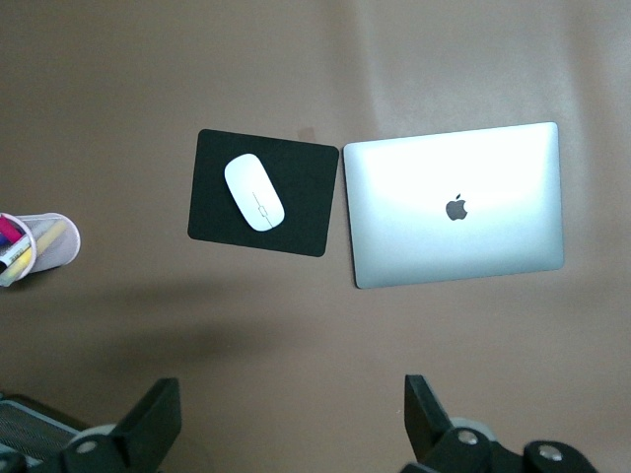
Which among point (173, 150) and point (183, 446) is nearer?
point (173, 150)

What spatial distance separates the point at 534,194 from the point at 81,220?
0.667 metres

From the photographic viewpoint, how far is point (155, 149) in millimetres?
557

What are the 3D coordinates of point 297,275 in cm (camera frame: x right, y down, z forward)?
(-3.2, 5.1, 56.8)

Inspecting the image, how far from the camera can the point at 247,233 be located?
56.3 centimetres

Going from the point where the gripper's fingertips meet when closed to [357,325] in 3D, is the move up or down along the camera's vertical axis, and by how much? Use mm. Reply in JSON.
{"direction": "down", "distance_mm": 65}

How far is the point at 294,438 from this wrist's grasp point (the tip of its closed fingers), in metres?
0.493

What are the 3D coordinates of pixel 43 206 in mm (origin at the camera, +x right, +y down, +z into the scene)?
(-414, -52, 570)

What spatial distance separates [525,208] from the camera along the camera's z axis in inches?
21.44

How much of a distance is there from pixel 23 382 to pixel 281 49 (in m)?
0.647

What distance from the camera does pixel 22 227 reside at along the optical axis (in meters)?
0.488

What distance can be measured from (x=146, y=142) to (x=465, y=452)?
57.8cm

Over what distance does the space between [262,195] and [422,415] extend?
446mm

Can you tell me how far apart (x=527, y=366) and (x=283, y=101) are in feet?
1.747

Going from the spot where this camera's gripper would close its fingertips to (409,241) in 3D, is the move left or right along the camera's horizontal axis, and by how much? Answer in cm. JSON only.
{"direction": "right", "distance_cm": 14.2}

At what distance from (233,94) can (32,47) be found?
0.300 m

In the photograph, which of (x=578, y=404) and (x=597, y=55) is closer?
(x=597, y=55)

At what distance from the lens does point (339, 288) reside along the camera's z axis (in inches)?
22.35

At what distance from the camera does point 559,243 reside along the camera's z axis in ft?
1.801

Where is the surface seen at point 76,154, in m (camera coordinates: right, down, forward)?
(-0.359, -0.128, 0.561)

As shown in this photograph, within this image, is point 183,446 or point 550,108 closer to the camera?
point 550,108

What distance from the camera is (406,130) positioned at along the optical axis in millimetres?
543

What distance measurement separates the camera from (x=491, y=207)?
0.546m

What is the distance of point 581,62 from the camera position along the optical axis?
527 mm

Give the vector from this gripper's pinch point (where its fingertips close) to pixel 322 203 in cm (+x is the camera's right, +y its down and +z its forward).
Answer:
(1.7, -11.6, 39.2)
